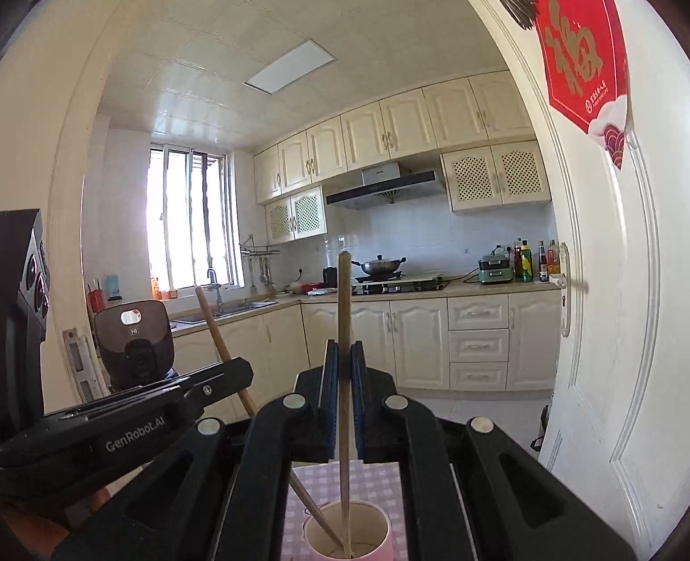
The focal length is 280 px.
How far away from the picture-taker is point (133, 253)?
1.569 metres

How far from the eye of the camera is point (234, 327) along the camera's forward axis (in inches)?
66.92

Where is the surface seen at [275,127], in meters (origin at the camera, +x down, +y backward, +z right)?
(-1.384, -2.170, -0.626)

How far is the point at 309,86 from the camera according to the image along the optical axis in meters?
1.610

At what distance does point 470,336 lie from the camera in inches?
62.91

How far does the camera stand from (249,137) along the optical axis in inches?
89.03

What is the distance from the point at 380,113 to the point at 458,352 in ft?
6.045

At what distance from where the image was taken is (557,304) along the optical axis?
50.07 inches

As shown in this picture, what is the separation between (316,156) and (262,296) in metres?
1.393

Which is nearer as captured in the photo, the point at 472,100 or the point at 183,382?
the point at 183,382

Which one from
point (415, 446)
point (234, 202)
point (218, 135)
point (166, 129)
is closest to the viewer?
point (415, 446)

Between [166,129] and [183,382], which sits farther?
[166,129]

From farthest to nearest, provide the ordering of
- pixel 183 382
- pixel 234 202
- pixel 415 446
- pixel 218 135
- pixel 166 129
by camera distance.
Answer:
1. pixel 234 202
2. pixel 218 135
3. pixel 166 129
4. pixel 183 382
5. pixel 415 446

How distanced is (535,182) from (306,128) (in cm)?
195.4

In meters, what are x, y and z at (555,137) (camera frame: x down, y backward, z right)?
(-0.346, -0.453, 0.514)

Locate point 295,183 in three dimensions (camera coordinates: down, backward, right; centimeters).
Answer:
(-87.3, -236.3, -44.5)

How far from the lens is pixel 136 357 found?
2.106ft

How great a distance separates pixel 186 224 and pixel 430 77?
7.560 ft

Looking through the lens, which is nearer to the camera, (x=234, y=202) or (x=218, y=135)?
(x=218, y=135)

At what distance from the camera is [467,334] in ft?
5.270

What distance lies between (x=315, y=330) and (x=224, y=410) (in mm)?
985

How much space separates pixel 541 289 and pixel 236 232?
2.504 meters

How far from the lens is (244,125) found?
6.600 feet
